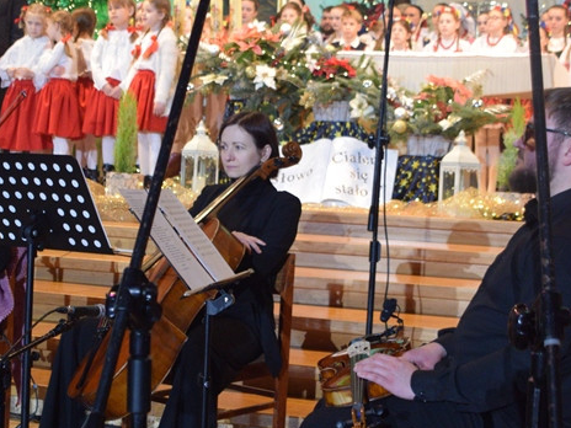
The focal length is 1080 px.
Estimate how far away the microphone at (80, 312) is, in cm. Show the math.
Edge pixels: (54, 312), (106, 310)
Physical span across the line of sight ~ 13.2 cm
Apparent span = sqrt((106 - 54)**2 + (312 - 310)**2) = 52 px
Depth = focal length * physical span / apparent span = 1080 * 13.2 / 52 = 274.2 cm
